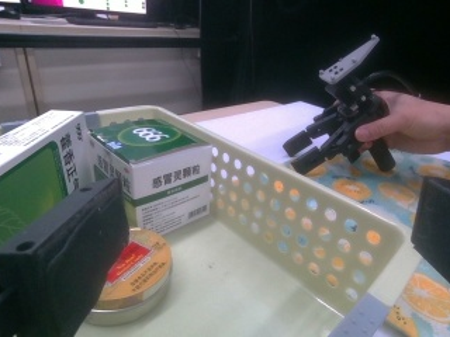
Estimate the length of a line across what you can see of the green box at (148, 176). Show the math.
Real span ≈ 10.2 cm
Edges: (96, 176), (208, 176)
Span in pixels = 208 - 96 = 112 px
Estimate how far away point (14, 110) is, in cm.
128.1
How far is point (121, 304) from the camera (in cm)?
18.6
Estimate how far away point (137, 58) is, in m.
1.561
